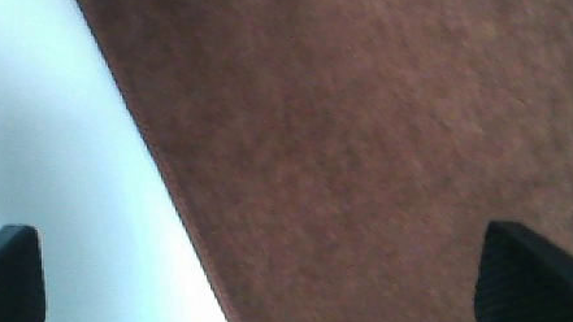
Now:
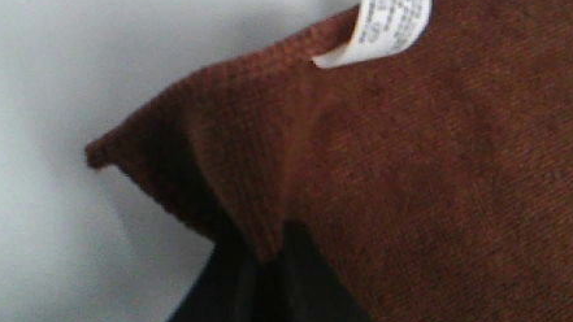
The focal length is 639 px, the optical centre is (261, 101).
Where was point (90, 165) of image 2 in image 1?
out of view
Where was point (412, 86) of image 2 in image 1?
out of view
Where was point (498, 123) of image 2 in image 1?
out of view
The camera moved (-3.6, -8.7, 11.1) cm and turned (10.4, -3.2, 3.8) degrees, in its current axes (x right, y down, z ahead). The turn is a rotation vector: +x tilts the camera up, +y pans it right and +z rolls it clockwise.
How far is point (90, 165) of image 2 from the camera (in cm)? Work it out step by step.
Match in image 1: out of view, so can't triangulate
Depth ≈ 13.8 cm
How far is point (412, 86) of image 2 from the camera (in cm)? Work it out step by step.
Match in image 1: out of view, so can't triangulate
Depth ≈ 16.1 cm
